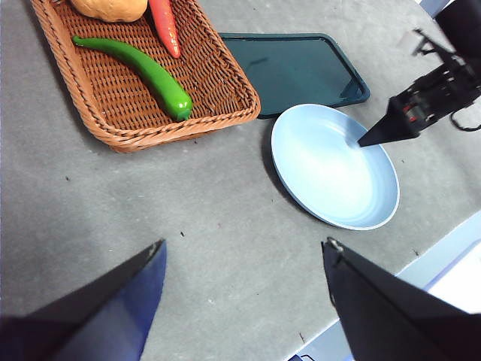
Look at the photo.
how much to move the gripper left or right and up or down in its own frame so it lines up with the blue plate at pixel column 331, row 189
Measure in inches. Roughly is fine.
Right 4 in, then down 4 in.
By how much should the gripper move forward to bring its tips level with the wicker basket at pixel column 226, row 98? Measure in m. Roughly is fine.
~0.32 m.
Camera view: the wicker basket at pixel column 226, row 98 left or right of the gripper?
Left.
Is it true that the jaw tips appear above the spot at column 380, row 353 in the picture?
Yes.
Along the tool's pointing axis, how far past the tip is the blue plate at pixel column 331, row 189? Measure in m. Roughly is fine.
~0.32 m.
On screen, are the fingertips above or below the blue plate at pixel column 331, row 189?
Below.
